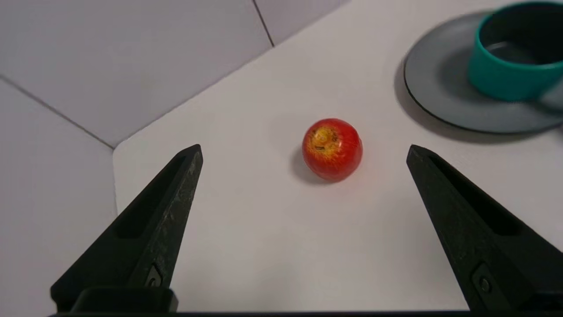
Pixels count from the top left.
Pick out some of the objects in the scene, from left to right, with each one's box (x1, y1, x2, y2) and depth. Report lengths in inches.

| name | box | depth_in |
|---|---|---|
| red apple | [302, 118, 363, 181] | 13.6 |
| gray plate | [404, 12, 563, 133] | 16.7 |
| teal cup | [468, 2, 563, 102] | 15.5 |

